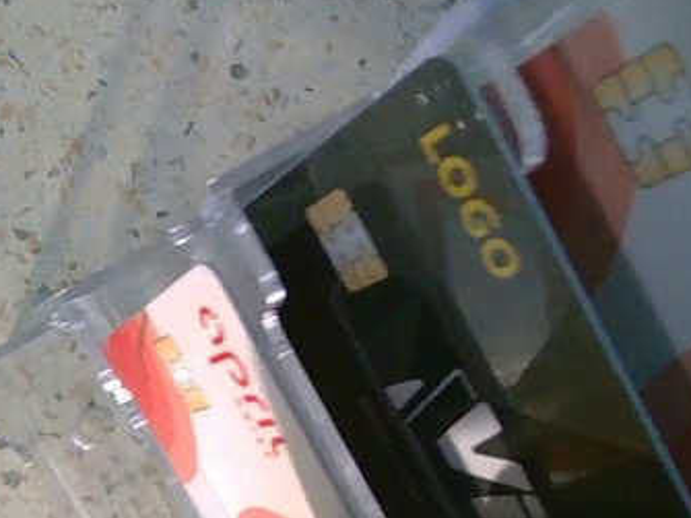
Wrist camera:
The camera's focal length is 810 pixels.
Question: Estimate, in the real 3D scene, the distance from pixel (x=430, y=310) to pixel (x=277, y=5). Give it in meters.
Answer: about 0.099 meters

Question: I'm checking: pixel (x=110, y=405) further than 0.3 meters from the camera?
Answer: no

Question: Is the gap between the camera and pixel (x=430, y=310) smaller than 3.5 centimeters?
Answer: no

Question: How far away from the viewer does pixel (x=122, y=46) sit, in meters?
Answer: about 0.160 meters

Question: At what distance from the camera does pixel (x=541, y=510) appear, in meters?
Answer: about 0.081 meters

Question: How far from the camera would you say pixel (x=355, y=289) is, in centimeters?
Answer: about 8.7 centimeters

